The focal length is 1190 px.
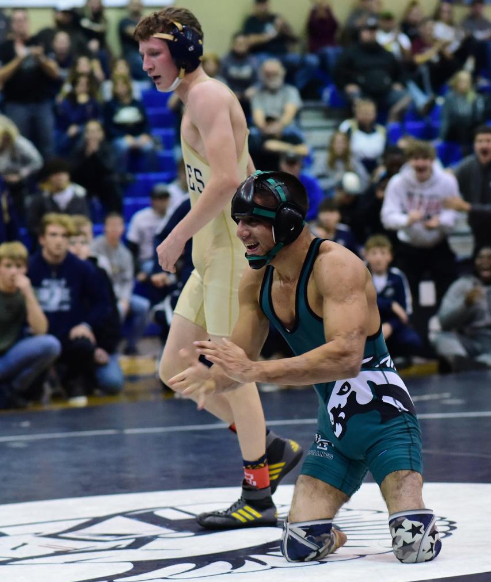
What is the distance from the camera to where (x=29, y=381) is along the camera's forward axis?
25.8ft

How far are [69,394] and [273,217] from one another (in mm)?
5316

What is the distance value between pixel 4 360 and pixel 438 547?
201 inches

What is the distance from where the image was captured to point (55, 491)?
184 inches

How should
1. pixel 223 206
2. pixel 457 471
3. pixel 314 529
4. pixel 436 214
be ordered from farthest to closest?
1. pixel 436 214
2. pixel 457 471
3. pixel 223 206
4. pixel 314 529

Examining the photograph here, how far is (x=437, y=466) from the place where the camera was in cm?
470

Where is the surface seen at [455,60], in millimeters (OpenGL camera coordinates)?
(2546, 2793, -14374)

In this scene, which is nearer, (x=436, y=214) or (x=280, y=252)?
(x=280, y=252)

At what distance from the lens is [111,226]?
940cm

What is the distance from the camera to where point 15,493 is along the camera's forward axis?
4683 mm

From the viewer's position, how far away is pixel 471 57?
14.7 m

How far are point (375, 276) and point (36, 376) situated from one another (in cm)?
251

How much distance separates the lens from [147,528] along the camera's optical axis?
3.85m

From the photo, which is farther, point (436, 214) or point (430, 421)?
point (436, 214)

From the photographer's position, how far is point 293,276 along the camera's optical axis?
10.6 feet

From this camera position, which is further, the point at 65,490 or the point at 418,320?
the point at 418,320

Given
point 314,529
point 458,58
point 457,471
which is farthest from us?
point 458,58

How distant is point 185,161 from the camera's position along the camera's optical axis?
409cm

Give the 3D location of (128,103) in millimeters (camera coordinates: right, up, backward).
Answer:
(-1127, 1799, -11400)

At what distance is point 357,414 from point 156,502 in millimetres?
1318

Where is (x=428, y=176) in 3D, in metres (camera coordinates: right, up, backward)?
(1.40, 0.88, -9.10)

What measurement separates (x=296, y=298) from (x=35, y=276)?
5140mm

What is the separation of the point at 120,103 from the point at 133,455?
6.47 metres
